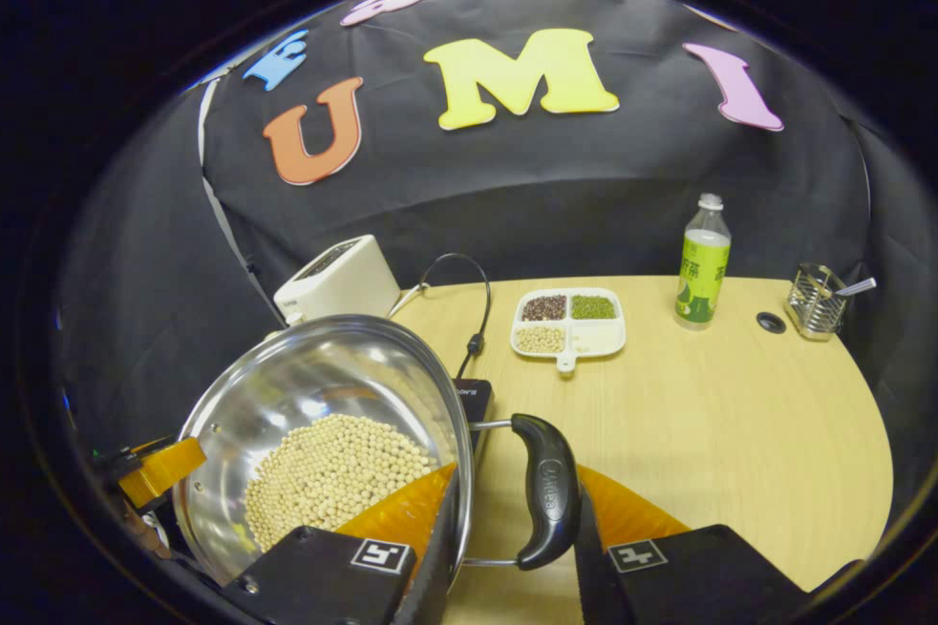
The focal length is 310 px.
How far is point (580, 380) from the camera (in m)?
0.37
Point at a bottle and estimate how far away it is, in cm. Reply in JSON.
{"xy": [708, 236], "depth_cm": 29.9}
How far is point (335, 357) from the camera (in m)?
0.22
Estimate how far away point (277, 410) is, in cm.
21.5
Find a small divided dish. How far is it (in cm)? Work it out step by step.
Location: (593, 334)
Opposite edges: (511, 330), (625, 330)
Span in the image = 625 - 511 = 114 px
Actual span: about 16.4 cm
Depth = focal length * actual span / span in the image = 310 * 16.4 / 114 = 44.6 cm
